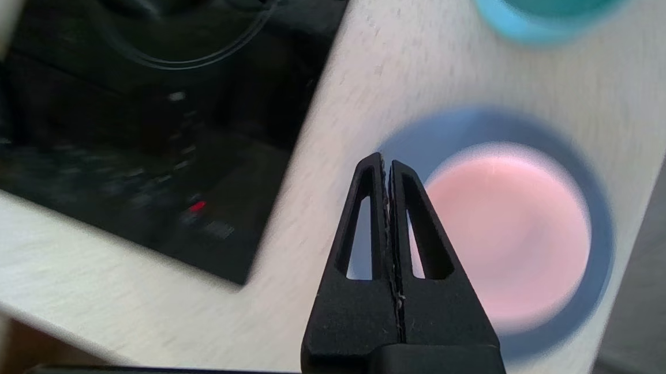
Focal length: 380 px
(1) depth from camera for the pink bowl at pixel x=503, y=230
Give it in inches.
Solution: Roughly 11 in
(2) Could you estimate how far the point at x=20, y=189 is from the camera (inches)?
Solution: Roughly 14 in
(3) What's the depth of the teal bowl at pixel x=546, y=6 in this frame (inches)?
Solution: Roughly 12 in
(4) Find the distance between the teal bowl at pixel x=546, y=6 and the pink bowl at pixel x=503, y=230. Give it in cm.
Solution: Roughly 19 cm
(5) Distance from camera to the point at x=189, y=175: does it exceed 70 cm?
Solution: Nope
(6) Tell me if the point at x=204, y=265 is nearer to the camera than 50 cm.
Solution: Yep
